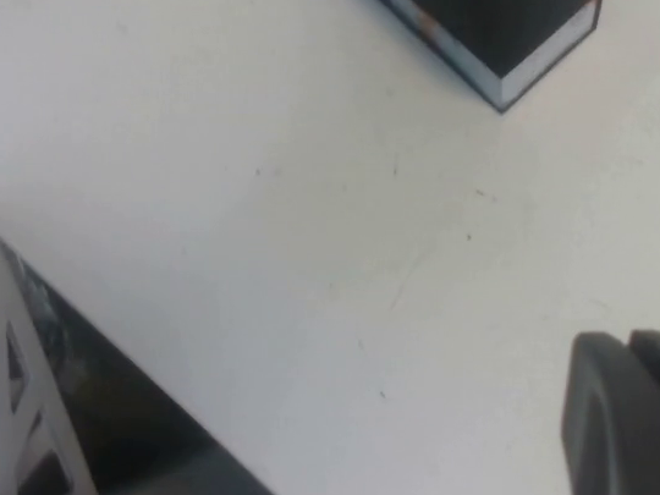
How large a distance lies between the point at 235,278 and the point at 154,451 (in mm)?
106

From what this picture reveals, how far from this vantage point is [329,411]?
37.4 centimetres

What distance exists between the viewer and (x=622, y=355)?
10.6 centimetres

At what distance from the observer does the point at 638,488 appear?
7.3 centimetres

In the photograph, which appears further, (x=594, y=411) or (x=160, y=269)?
(x=160, y=269)

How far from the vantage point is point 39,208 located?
0.444 meters

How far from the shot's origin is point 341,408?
1.224 feet

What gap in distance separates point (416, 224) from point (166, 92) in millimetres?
173

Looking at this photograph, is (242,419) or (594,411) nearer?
(594,411)

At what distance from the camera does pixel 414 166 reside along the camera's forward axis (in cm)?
39.6

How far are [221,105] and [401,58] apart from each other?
0.108m

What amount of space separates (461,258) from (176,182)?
0.552ft

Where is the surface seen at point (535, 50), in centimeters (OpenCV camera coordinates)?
(10.3, -9.9, 37.3)

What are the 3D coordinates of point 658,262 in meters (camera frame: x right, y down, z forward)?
(0.162, 0.007, 0.365)

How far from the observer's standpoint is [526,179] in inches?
15.16

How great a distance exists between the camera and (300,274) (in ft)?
1.303

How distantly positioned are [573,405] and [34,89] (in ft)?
1.438

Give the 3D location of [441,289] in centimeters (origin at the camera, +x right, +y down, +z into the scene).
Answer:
(5.7, 2.1, 37.9)

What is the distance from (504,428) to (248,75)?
24.3 centimetres

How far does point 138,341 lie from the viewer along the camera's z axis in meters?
0.408
